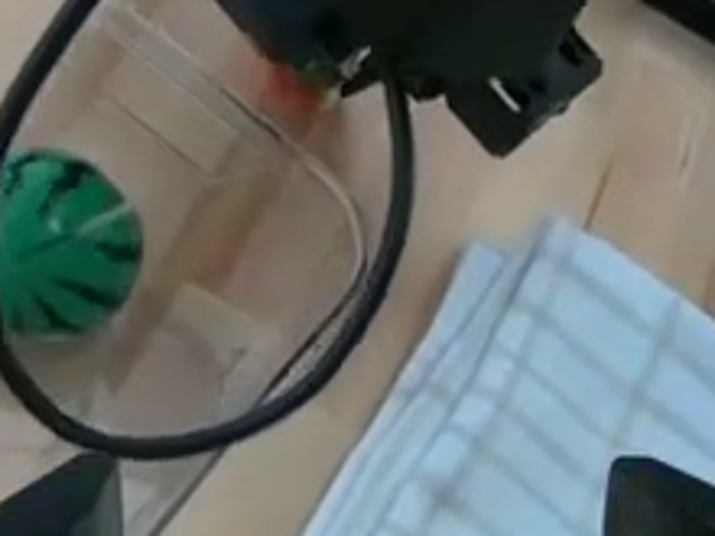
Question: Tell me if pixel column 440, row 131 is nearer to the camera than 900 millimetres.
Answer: yes

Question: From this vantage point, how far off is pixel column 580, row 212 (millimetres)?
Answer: approx. 478 millimetres

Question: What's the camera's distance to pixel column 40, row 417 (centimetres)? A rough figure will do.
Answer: approx. 33 centimetres

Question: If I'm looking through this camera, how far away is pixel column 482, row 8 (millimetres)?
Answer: approx. 257 millimetres

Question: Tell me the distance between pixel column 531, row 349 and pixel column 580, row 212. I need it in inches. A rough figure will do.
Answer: approx. 4 inches

